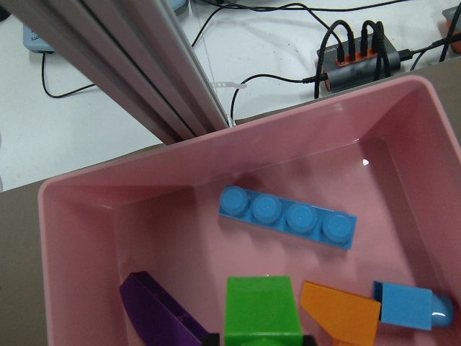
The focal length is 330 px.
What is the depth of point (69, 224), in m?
0.304
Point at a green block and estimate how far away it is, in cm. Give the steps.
Position in the image: (261, 311)
Endpoints: (226, 311), (297, 311)
Size in the image = 297 − 226 = 71 px
Physical size ≈ 3.1 cm
Distance = focal length × physical size ÷ size in the image = 330 × 3.1 ÷ 71 = 14.4 cm
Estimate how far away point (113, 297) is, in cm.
33.8
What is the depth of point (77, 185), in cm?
30.0
